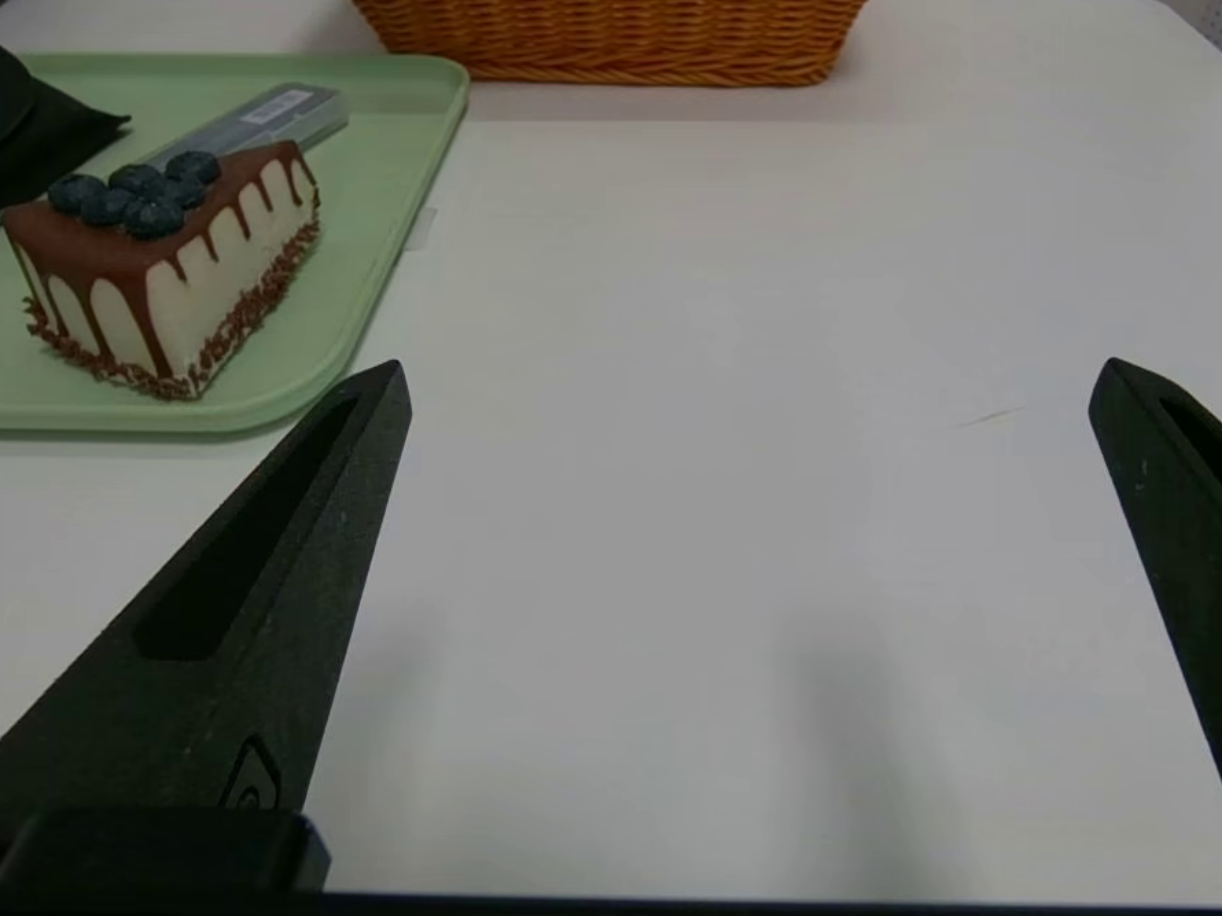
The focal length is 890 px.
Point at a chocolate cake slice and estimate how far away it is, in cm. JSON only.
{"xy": [159, 254], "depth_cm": 24.2}
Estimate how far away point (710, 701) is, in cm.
19.9
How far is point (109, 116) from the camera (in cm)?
39.0
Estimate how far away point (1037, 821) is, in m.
0.18
